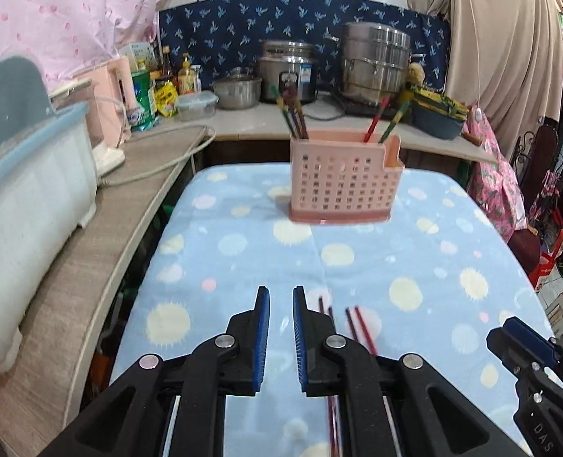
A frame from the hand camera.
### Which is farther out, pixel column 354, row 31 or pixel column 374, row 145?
pixel column 354, row 31

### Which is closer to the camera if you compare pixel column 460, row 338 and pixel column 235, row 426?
pixel column 235, row 426

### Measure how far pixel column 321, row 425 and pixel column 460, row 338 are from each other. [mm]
212

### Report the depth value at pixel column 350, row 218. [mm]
415

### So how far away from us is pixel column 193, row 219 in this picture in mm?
423

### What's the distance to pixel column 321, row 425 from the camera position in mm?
189

